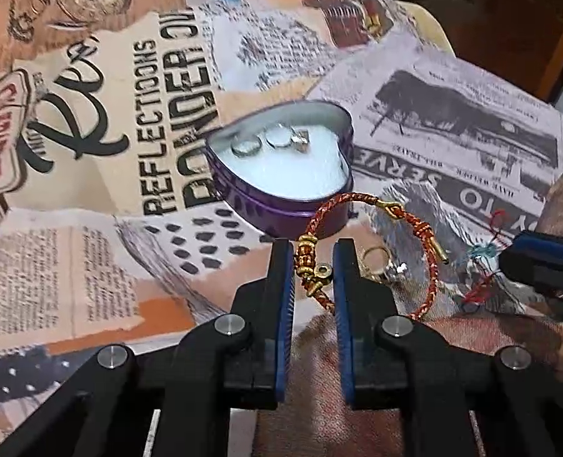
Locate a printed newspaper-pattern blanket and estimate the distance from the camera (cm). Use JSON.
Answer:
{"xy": [115, 190], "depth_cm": 25.3}

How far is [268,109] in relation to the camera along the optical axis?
0.264 metres

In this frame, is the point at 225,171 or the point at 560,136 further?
the point at 560,136

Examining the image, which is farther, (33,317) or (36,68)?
(36,68)

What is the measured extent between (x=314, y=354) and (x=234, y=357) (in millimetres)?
115

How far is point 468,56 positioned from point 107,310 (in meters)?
1.786

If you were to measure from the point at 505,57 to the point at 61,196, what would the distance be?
6.240ft

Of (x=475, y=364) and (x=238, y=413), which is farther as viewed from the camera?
(x=238, y=413)

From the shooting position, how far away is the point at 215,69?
33.2 centimetres

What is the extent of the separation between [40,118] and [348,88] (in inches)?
10.69

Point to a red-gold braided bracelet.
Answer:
(429,243)

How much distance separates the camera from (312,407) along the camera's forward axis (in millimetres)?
164

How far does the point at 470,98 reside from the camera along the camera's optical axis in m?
0.306

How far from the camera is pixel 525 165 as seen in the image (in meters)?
0.248

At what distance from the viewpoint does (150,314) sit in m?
0.180

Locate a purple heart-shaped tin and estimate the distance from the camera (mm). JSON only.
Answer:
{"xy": [280, 162], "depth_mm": 243}

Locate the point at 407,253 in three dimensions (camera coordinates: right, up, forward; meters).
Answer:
(0.075, -0.016, 0.222)

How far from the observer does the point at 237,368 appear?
0.258 feet

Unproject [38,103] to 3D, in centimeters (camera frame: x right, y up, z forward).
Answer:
(-22.3, 9.9, 28.3)

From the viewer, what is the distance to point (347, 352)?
0.082m
